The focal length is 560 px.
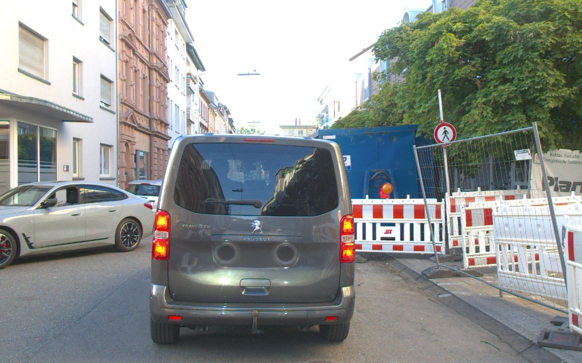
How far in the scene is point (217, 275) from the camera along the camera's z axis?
4.73m

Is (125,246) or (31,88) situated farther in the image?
(31,88)

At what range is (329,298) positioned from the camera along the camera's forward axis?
4785mm

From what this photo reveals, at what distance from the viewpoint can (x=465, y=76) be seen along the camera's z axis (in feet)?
32.7

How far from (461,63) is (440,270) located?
5.11m

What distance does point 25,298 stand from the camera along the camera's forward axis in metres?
7.25

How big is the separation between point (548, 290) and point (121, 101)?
2349 centimetres

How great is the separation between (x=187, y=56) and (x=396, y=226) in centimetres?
4233

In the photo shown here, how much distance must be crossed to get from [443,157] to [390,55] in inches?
268

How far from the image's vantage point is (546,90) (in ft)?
30.5

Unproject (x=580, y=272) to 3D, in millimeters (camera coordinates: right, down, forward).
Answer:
(2559, 767, 4951)

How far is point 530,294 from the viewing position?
7114 mm

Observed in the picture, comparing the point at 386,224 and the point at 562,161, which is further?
the point at 386,224

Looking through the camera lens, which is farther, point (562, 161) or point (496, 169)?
point (496, 169)

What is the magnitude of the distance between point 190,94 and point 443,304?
49.6 meters

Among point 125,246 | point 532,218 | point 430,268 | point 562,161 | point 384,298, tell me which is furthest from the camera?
point 125,246

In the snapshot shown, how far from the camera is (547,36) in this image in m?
9.27

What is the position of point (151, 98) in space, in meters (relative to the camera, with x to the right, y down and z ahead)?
(-8.32, -4.74, 33.78)

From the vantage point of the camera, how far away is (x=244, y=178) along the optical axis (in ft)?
15.9

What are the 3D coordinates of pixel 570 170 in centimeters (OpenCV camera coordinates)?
(522, -20, 1043)

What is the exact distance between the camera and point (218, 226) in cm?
473

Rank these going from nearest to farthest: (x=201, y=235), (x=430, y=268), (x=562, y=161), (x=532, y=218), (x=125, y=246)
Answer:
(x=201, y=235)
(x=532, y=218)
(x=430, y=268)
(x=562, y=161)
(x=125, y=246)

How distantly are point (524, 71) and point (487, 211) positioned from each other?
8.30 ft
